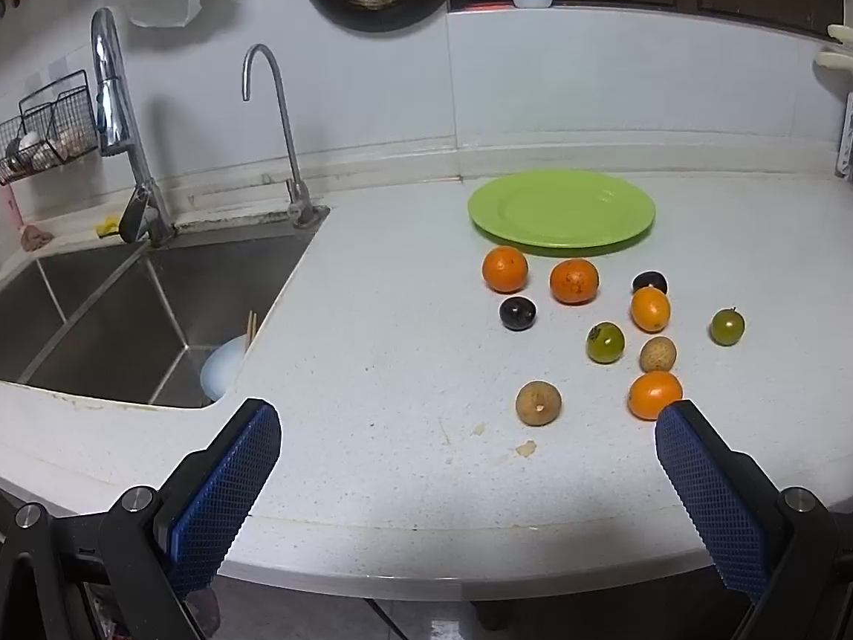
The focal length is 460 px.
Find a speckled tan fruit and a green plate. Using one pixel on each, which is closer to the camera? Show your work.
Speckled tan fruit: pixel (657, 354), depth: about 28.8 cm
Green plate: pixel (553, 207), depth: about 53.6 cm
Comparison: 28.8 < 53.6
Answer: speckled tan fruit
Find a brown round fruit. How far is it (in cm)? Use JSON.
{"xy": [537, 404], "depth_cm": 26.0}
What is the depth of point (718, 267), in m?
0.407
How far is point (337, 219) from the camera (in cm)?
56.7
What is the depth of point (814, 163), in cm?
62.7
